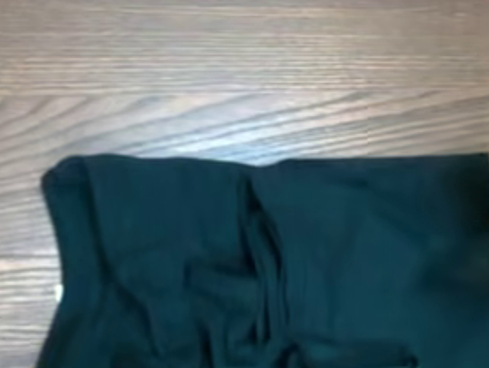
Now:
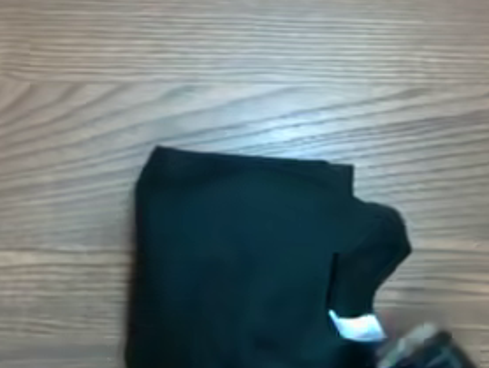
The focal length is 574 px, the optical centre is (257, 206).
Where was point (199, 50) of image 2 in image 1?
[161, 64]
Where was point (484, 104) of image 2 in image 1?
[420, 104]
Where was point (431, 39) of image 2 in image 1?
[367, 50]
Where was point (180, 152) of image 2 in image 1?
[149, 156]
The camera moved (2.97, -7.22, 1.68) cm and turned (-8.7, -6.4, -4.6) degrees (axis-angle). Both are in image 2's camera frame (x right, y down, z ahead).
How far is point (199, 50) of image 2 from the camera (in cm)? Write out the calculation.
Match in image 1: (161, 64)
Lens distortion: small
Corrected for the turn = (161, 64) rotated by (8.7, 6.4, 4.6) degrees = (238, -36)
Shift in y = -36 - 50 = -86 px
Pixels from centre = -36 - 206 = -242 px
Depth = (focal length × move down - pixels from centre × move ahead) / shift = (574 × (-7.22) - (-242) × 1.68) / (-86) = (-4144.28 - (-406.56)) / (-86) = -3737.72 / (-86) = 43.5 cm
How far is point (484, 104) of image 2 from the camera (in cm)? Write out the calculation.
Match in image 1: (420, 104)
Lens distortion: small
Corrected for the turn = (420, 104) rotated by (8.7, 6.4, 4.6) degrees = (512, 22)
Shift in y = 22 - 104 = -82 px
Pixels from centre = 22 - 206 = -184 px
Depth = (focal length × move down - pixels from centre × move ahead) / shift = (574 × (-7.22) - (-184) × 1.68) / (-82) = (-4144.28 - (-309.12)) / (-82) = -3835.16 / (-82) = 46.8 cm
